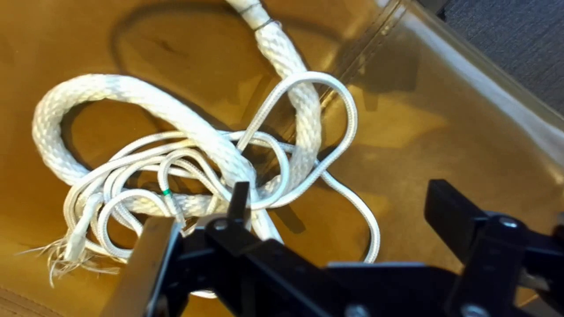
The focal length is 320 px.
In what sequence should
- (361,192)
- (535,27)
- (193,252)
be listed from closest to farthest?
1. (193,252)
2. (361,192)
3. (535,27)

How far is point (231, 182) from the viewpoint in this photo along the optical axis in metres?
0.236

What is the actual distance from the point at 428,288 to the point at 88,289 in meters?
0.316

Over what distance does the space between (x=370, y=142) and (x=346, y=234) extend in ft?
0.254

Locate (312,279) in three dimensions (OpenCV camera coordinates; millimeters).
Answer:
(8, 31, 82)

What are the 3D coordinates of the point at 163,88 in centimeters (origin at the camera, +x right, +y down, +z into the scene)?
(-8.4, -5.0, 23.1)

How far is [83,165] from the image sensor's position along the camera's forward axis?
10.08 inches

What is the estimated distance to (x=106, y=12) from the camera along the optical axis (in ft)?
0.702

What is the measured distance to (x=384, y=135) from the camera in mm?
228

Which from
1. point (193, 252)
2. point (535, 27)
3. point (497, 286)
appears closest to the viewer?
point (497, 286)

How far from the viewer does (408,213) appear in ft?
0.804

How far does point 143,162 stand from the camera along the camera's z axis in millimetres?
244

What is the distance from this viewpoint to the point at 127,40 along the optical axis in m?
0.220

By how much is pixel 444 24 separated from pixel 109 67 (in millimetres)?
228

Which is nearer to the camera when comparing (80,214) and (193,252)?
(193,252)

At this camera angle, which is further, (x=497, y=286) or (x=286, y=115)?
(x=286, y=115)

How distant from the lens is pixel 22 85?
236 millimetres

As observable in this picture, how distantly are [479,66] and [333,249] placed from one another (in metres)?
0.168

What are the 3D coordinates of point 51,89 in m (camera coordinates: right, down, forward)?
(-0.166, -0.050, 0.234)

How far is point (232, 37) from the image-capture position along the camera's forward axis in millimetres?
216

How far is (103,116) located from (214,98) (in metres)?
0.086
